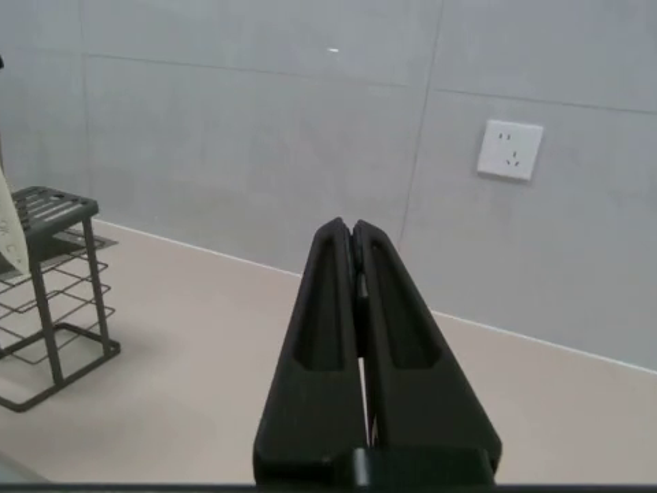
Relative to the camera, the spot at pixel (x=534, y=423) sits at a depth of 56.5 cm.
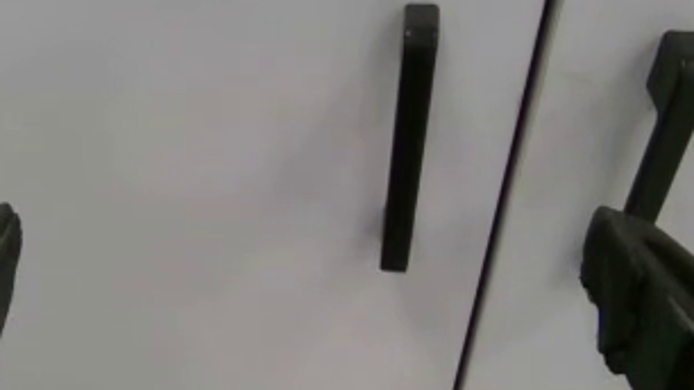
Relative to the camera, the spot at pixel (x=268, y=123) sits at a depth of 25.7 cm.
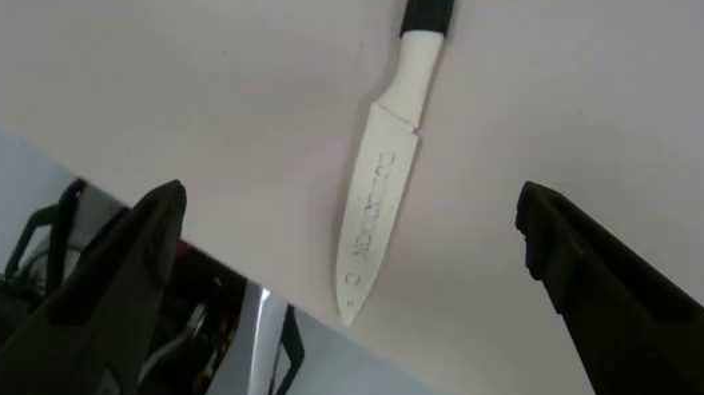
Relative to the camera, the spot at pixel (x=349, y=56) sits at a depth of 22.1 cm.
